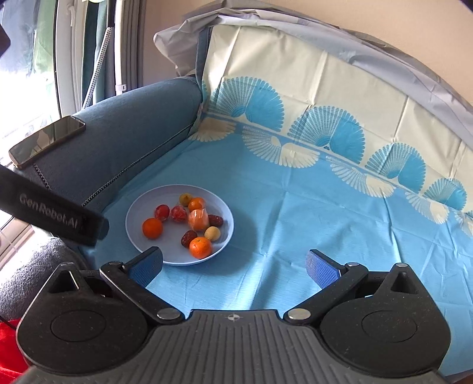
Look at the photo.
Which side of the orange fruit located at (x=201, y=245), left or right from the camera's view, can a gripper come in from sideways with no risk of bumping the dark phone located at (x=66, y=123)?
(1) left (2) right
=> (2)
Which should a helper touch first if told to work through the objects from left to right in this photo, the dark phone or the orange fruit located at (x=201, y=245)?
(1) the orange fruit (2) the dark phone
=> (2)
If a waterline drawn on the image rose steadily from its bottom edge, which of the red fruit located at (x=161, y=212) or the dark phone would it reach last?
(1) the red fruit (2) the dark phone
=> (2)
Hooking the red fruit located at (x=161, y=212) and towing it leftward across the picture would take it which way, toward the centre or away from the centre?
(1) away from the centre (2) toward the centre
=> (1)
